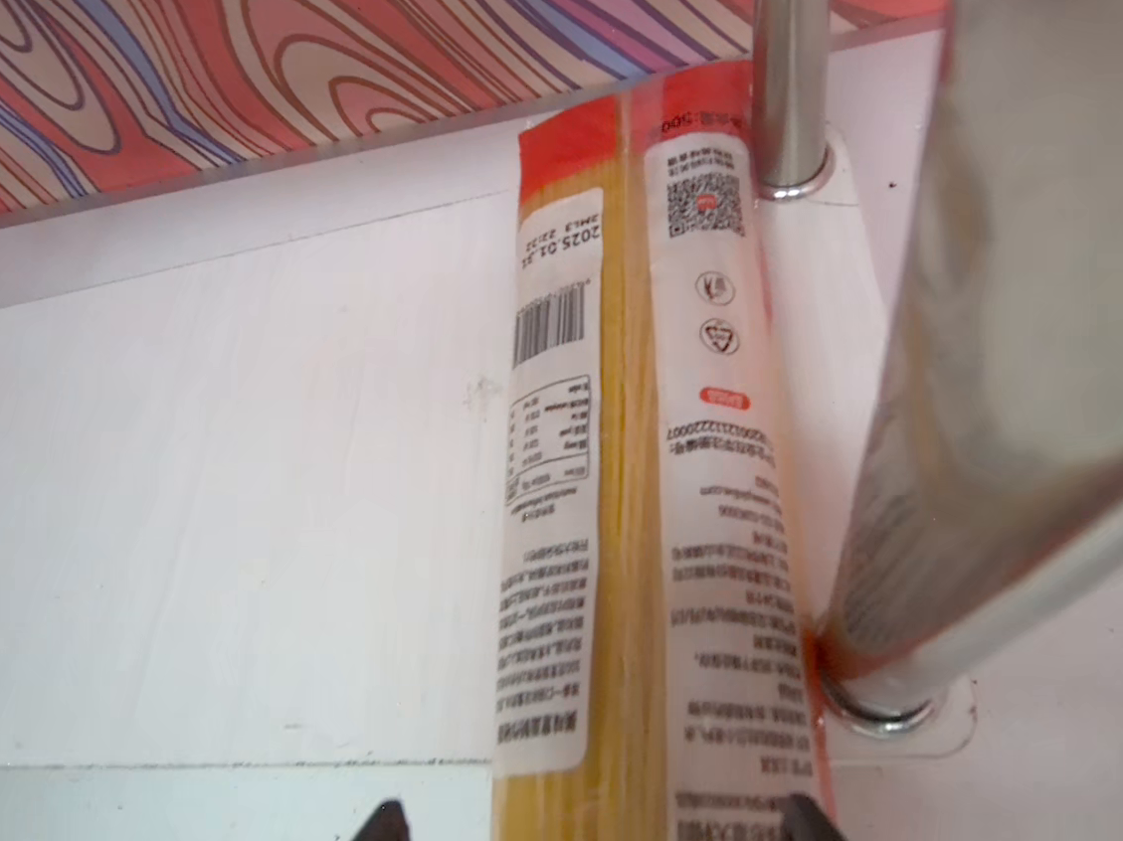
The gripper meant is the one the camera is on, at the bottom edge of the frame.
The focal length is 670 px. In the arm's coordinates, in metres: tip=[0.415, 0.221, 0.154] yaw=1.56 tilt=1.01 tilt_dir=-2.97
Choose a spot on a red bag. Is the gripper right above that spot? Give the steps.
Red bag: at (632, 477)
Spot straight below the gripper: (631, 838)
Gap right in the picture ≈ 0.003 m
Gap up in the picture ≈ 0.072 m
Picture right, in the arm's axes = (cos(yaw), sin(yaw)) = (cos(1.56), sin(1.56)) = (0.011, 1.000)
Picture up, in the arm's axes = (-sin(yaw), cos(yaw)) = (-1.000, 0.011)
Move = gap right × picture right + gap up × picture up = 0.003 × (0.011, 1.000) + 0.072 × (-1.000, 0.011) = (-0.072, 0.004) m
Target = tip + move = (0.415, 0.221) + (-0.072, 0.004) = (0.343, 0.225) m
Distance to move = √((-0.072)² + 0.004²) = 0.072 m
Lined up (within 0.02 m)? 0.072 ≥ 0.02, so no
